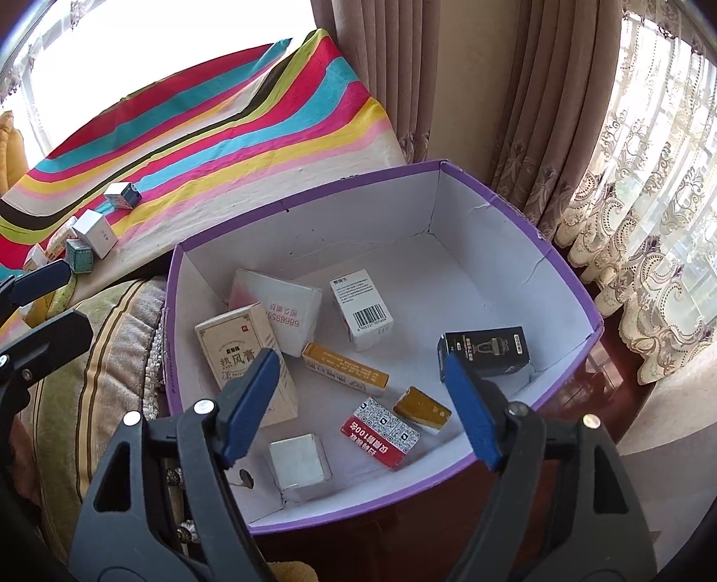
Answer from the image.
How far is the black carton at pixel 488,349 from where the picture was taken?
It's roughly 22.7 centimetres from the lens.

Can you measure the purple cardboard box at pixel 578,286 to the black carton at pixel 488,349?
Approximately 10.0 centimetres.

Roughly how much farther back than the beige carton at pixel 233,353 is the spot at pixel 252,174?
The spot at pixel 252,174 is farther by 9.2 centimetres.

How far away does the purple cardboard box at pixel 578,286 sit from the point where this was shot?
Looks like 18.0 centimetres.

